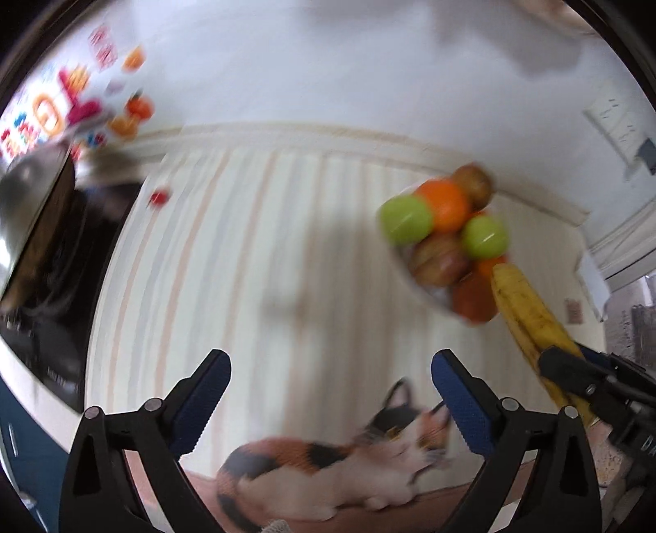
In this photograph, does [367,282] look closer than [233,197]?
Yes

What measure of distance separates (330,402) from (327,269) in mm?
156

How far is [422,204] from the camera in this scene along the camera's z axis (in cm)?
25.7

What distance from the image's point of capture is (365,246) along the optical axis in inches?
12.62

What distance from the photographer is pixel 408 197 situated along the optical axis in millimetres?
260

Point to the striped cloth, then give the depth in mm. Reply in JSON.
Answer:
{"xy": [254, 267], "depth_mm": 299}

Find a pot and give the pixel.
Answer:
[37,230]

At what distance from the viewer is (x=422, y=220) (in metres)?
0.258

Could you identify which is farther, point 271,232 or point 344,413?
point 271,232

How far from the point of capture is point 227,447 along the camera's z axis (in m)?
0.222

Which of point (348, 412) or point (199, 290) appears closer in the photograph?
point (348, 412)

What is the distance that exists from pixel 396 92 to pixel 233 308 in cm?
36.2

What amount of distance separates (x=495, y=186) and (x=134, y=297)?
643mm

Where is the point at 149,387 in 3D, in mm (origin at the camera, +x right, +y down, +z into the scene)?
(-227, 136, 233)

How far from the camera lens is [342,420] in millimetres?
246

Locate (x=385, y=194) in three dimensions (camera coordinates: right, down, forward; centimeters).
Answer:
(8.3, -12.5, 35.4)

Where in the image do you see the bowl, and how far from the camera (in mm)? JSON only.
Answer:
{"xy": [427, 293], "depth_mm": 304}

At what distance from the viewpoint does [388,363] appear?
271mm

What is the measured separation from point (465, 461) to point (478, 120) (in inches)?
19.43

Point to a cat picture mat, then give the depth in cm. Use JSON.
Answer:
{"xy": [328, 468], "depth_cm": 22.4}

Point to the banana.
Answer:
(529, 312)

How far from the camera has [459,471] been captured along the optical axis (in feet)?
0.732

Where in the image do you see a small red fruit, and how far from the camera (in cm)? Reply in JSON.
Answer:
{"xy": [159, 198], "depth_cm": 32.5}
